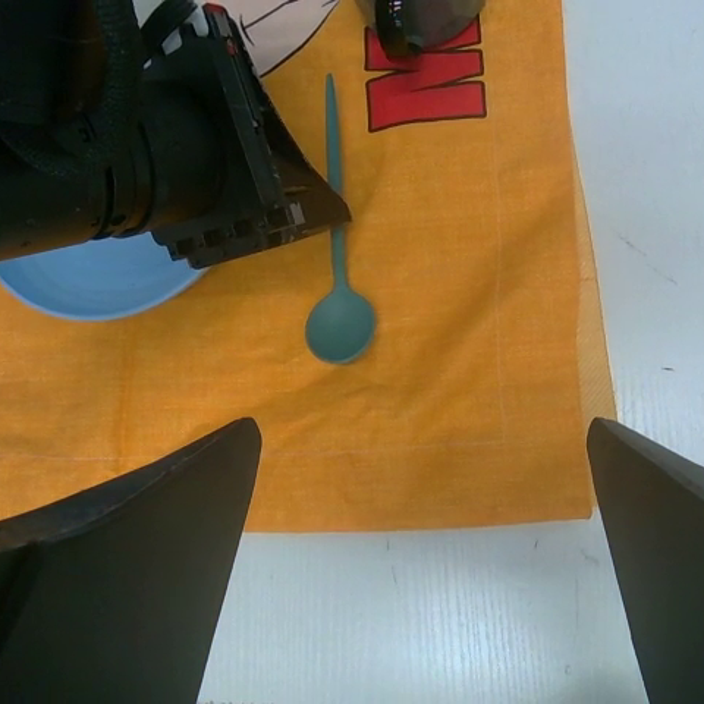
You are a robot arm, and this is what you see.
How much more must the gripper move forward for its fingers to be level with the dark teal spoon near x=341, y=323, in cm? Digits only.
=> 15.2
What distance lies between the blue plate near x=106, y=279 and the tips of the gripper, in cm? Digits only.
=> 30.4
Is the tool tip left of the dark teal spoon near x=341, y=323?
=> No
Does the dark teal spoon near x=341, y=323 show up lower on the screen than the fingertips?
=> No
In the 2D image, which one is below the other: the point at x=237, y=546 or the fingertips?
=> The point at x=237, y=546
